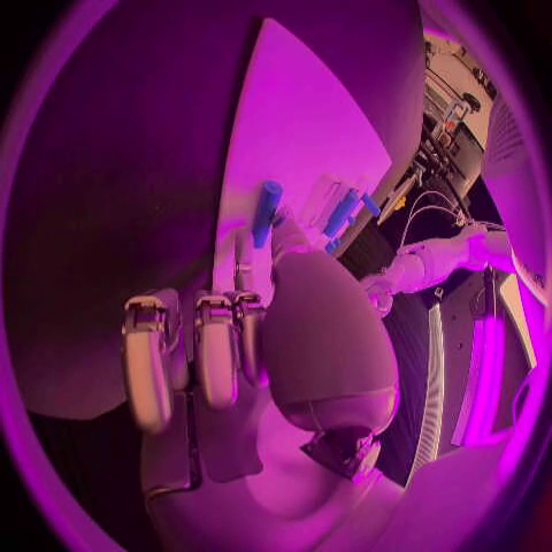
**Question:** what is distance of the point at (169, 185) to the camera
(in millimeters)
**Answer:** 65 mm.

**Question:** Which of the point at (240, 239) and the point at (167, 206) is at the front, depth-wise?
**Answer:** The point at (167, 206).

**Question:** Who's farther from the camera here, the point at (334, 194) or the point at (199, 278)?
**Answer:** The point at (334, 194).

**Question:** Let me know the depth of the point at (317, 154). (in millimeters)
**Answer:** 118 mm.

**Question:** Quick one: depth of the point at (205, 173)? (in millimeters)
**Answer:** 75 mm.

